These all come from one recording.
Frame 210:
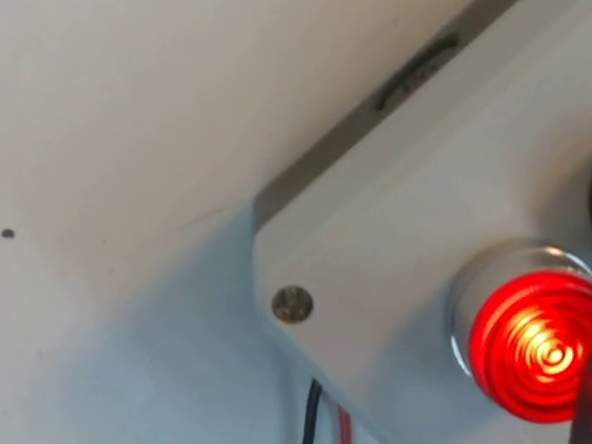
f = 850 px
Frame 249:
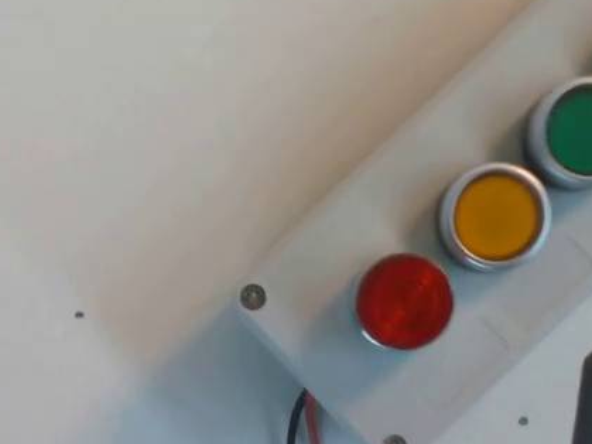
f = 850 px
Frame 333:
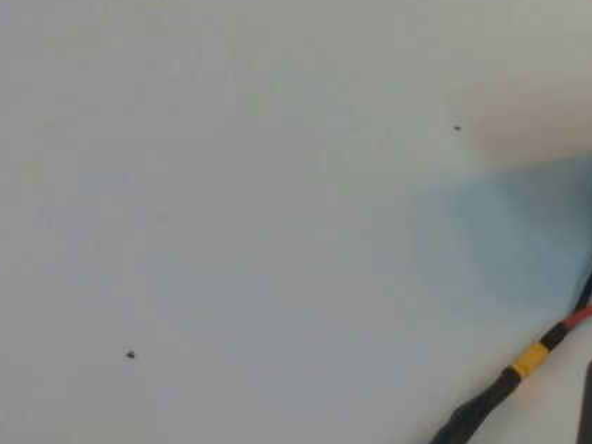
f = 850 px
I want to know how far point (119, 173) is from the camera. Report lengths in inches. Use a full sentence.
Point (119, 173) has a depth from the camera of 14.4 inches.
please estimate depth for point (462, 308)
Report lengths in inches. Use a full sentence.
The photo places point (462, 308) at a depth of 11.5 inches.
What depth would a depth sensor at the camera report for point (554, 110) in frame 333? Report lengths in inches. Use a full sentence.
The camera's distance to point (554, 110) in frame 333 comes out to 14.8 inches.
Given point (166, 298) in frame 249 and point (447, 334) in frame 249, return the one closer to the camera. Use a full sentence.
Of point (166, 298) in frame 249 and point (447, 334) in frame 249, nearest the camera position is point (447, 334) in frame 249.
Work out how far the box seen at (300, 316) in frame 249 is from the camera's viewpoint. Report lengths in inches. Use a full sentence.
The box seen at (300, 316) in frame 249 lies at roughly 9.4 inches from the camera.
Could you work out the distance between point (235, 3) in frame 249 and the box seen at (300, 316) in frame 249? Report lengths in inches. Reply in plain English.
Straight-line distance, point (235, 3) in frame 249 to the box seen at (300, 316) in frame 249: 5.2 inches.
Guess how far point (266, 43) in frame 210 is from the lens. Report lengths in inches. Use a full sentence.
The camera's distance to point (266, 43) in frame 210 comes out to 7.9 inches.
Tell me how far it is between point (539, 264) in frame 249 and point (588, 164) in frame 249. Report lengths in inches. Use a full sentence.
Measured in 3D, the distance from point (539, 264) in frame 249 to point (588, 164) in frame 249 is 1.2 inches.
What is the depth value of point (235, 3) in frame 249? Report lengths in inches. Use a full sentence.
The camera sees point (235, 3) in frame 249 at a depth of 12.4 inches.
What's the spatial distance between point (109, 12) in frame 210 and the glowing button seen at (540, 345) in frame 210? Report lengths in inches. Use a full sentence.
In the real scene, point (109, 12) in frame 210 and the glowing button seen at (540, 345) in frame 210 are separated by 4.9 inches, point to point.
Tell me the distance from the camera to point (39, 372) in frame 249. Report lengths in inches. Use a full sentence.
The camera depth at point (39, 372) in frame 249 is 12.2 inches.
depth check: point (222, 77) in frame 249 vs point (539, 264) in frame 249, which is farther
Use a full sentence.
Depth comparison of point (222, 77) in frame 249 and point (539, 264) in frame 249: the farther is point (222, 77) in frame 249.
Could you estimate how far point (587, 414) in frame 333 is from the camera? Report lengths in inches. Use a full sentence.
The distance between the lens and point (587, 414) in frame 333 is 4.5 inches.
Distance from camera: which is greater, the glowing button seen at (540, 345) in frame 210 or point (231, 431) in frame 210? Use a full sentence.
Of the two, the glowing button seen at (540, 345) in frame 210 and point (231, 431) in frame 210, the farther is point (231, 431) in frame 210.
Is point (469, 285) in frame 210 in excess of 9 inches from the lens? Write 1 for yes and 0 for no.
0
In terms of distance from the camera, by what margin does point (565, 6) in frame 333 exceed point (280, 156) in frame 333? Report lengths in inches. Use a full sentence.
Taking point (280, 156) in frame 333 as the reference, point (565, 6) in frame 333 is farther away by 3.1 inches.
